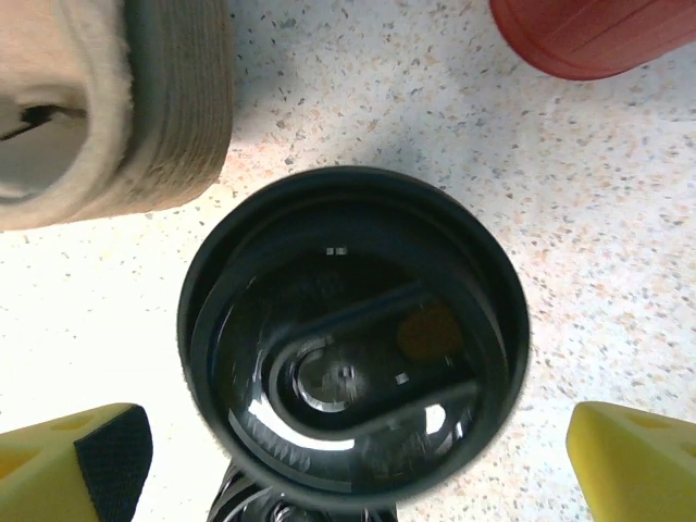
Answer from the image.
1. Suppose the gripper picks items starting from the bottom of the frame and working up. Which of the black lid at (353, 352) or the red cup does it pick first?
the black lid
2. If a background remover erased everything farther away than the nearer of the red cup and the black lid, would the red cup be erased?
yes
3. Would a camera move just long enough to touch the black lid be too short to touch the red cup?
yes
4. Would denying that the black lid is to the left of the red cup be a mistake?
yes
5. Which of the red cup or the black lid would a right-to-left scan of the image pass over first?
the red cup
